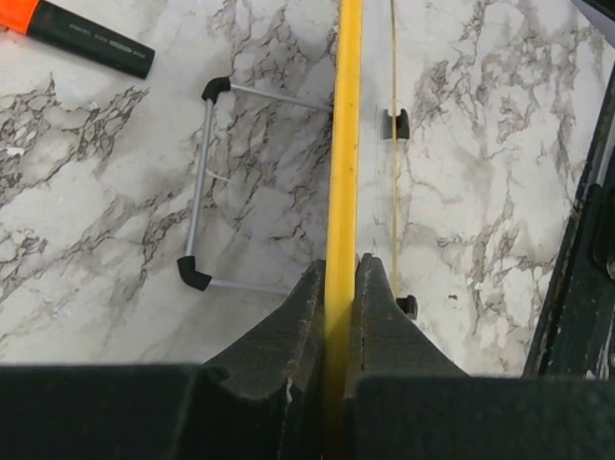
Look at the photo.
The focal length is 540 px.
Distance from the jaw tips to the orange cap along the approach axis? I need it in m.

0.219 metres

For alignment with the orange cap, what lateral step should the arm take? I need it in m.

0.214 metres left

